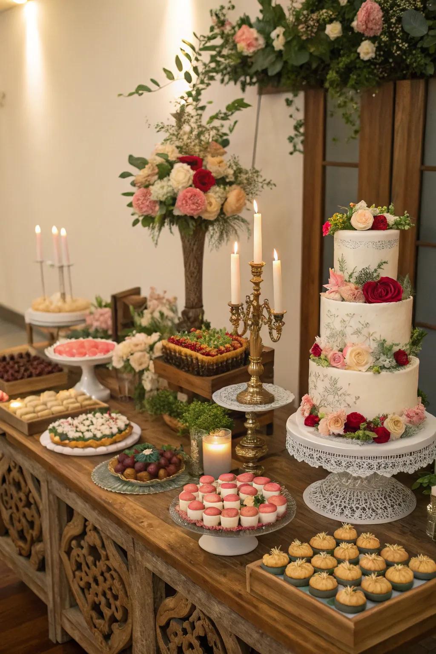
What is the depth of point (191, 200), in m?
2.629
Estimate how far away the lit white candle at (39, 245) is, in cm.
344.1
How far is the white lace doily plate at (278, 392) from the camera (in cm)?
230.3
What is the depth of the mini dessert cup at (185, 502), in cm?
189.1
